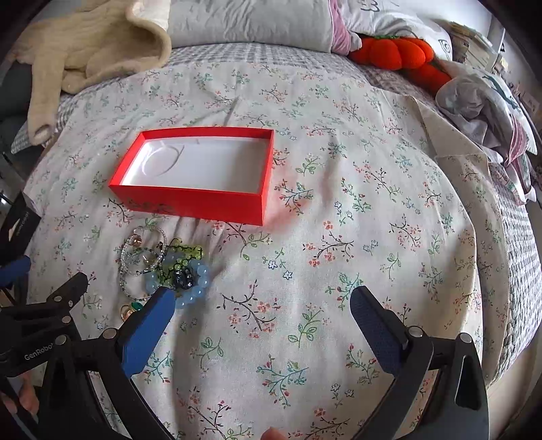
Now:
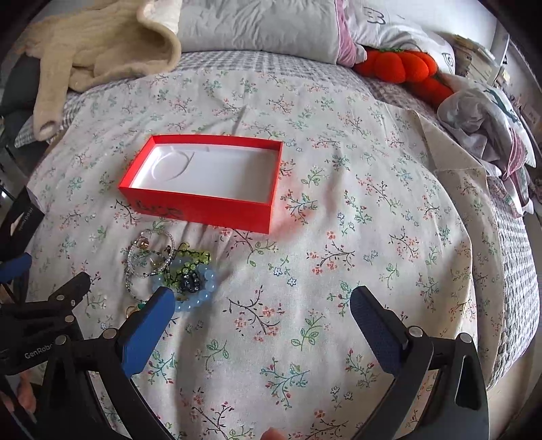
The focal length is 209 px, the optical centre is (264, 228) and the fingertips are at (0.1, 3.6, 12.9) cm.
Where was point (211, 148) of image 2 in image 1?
[201, 140]
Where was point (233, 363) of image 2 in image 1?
[228, 361]
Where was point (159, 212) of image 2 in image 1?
[151, 208]
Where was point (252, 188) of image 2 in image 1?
[244, 179]
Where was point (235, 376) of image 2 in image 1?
[231, 374]
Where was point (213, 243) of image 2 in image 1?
[205, 237]
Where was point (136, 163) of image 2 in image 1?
[126, 160]
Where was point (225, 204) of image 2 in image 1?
[217, 196]
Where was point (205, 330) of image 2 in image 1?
[198, 328]
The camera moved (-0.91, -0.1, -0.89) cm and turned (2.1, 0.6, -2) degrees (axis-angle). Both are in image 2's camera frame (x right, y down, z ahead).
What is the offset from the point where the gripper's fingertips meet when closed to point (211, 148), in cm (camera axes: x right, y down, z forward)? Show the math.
Same point in image 1: (201, 140)
Lens distortion: small
With the camera's turn undone = (201, 140) rotated by (-2.1, -0.6, 2) degrees = (203, 146)
Shift in x = 203 - 211 = -8 px, too small to triangulate
Depth by eye: about 24.1 cm
Right of the camera: about -6.7 cm
Down from the camera: about -10.0 cm
From the fingertips = (right, down, depth) - fingertips = (-6.7, -10.0, 24.1) - (0.1, 3.6, 12.9) = (-6.8, -13.6, 11.2) cm
Is that point where the fingertips would close? no
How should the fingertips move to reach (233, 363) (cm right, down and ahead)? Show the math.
Same point in image 1: (228, 361)
Lens distortion: too large to triangulate
Depth by eye: about 15.8 cm
Right of the camera: about -2.8 cm
Down from the camera: about 12.2 cm
From the fingertips = (right, down, depth) - fingertips = (-2.8, 12.2, 15.8) - (0.1, 3.6, 12.9) = (-2.9, 8.6, 2.9) cm
Is that point where the fingertips would close? no
